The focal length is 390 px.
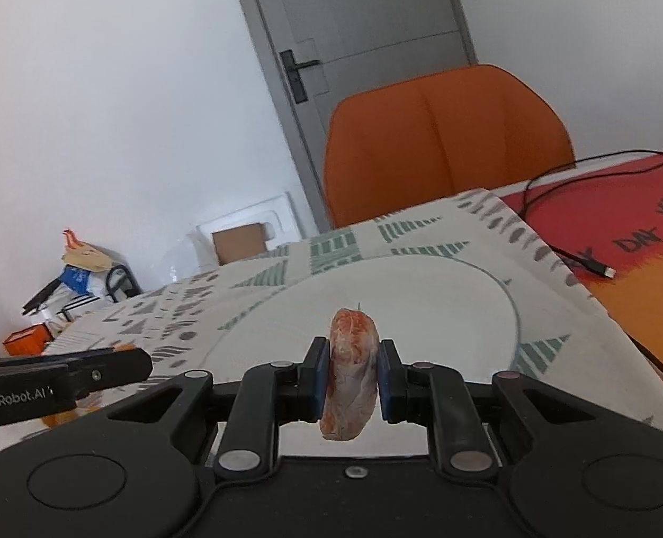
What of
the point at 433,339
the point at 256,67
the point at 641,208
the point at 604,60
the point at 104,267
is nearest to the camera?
the point at 433,339

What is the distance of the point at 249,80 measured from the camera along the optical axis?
150.3cm

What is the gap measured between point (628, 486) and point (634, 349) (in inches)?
6.94

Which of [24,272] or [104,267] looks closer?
[104,267]

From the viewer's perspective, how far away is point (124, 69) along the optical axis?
1452mm

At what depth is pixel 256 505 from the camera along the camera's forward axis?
4.8 centimetres

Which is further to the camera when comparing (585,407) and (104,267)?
(104,267)

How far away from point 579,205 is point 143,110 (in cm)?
174.8

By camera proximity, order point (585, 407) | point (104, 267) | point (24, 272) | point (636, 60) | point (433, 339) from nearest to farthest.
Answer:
point (585, 407) < point (433, 339) < point (636, 60) < point (104, 267) < point (24, 272)

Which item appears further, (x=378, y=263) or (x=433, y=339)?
(x=378, y=263)

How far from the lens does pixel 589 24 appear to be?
2.149ft

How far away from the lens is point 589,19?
647mm

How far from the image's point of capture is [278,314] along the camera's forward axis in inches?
12.27

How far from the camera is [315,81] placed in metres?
1.506

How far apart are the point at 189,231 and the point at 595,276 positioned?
176.4 centimetres

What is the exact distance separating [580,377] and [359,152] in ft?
1.910

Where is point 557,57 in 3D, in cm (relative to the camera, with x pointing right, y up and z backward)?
(63.2, 59.6, -86.4)

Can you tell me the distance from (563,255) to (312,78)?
145.4 cm

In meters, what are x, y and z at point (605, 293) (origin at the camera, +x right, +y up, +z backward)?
(0.201, -0.020, -0.240)

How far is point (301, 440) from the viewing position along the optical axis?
0.714ft

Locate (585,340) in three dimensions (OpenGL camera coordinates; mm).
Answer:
(152, -45, -200)

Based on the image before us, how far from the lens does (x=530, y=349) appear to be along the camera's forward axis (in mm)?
220

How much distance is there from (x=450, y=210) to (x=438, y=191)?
288mm
